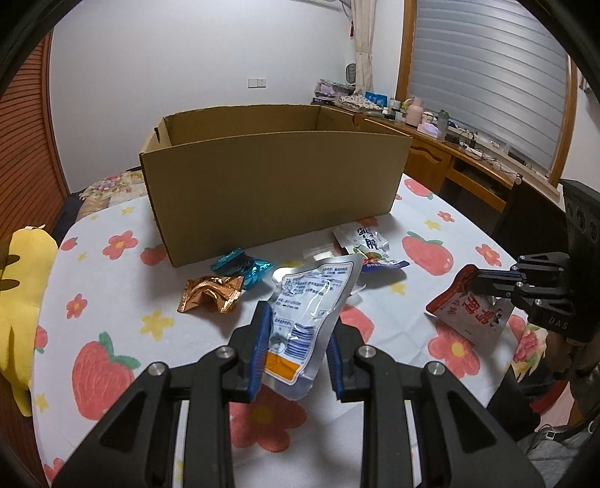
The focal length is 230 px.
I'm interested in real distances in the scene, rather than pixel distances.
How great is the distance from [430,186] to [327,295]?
1.486 meters

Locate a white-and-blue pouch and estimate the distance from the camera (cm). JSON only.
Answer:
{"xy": [362, 240], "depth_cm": 24.0}

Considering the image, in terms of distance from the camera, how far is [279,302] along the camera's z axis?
0.118 meters

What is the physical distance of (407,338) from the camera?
0.173 meters

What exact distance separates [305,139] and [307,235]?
11.6cm

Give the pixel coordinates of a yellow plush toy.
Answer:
(19, 300)

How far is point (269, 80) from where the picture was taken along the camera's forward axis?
5.495 feet

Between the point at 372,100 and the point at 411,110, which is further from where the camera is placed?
the point at 372,100

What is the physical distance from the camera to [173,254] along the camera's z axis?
201mm

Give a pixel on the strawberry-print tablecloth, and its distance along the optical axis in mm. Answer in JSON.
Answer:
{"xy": [113, 338], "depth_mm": 141}

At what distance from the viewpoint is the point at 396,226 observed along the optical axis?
303mm

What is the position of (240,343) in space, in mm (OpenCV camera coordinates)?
(-24, 38, 86)

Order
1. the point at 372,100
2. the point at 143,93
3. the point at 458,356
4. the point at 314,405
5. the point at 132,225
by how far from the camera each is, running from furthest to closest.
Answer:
the point at 372,100
the point at 143,93
the point at 132,225
the point at 458,356
the point at 314,405

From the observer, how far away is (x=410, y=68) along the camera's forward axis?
1.341 m

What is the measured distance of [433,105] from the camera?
1361 millimetres

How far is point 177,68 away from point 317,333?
2081mm

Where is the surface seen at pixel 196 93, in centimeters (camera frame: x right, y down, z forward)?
(-84.2, -128.4, 144.8)

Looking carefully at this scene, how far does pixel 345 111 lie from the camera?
1672 mm

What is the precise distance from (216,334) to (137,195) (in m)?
0.994

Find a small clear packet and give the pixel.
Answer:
(319,253)

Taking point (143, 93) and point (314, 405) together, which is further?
point (143, 93)

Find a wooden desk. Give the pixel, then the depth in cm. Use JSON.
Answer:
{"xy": [461, 165], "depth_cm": 108.0}

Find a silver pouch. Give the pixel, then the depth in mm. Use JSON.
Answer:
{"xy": [311, 293], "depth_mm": 115}
